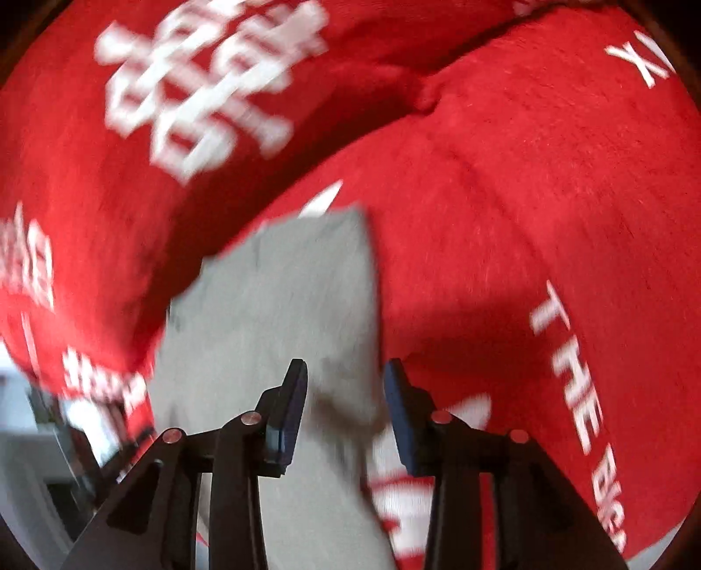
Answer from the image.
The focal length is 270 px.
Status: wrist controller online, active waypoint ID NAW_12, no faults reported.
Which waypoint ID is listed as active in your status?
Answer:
The active waypoint ID is NAW_12.
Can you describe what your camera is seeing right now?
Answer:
A two-fingered black gripper is over a piece of grey cloth lying on soft red fabric printed with white lettering and symbols.
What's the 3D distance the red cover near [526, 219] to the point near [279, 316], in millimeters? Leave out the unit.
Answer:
192
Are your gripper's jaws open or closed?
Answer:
The jaws are open, with a gap between them.
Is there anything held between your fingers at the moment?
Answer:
No, I don't appear to be holding anything between my fingers.
